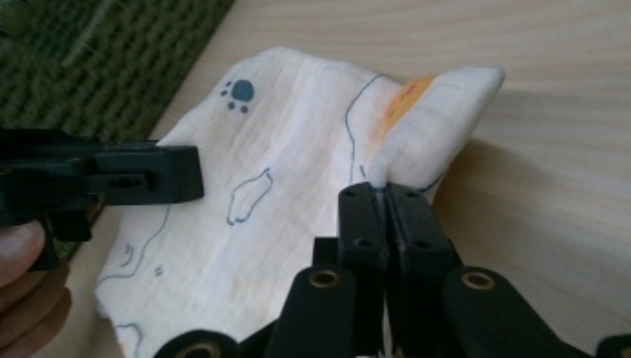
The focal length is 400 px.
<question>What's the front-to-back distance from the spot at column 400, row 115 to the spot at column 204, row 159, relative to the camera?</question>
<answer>My estimate is 5.3 cm.</answer>
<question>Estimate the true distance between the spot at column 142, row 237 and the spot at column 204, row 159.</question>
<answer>Around 5.2 cm.</answer>
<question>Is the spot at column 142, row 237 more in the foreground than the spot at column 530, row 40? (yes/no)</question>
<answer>no</answer>
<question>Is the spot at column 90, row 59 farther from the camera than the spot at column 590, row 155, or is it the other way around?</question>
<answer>The spot at column 90, row 59 is further away.</answer>
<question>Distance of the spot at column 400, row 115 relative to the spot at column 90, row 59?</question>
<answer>The distance is about 26.2 cm.</answer>
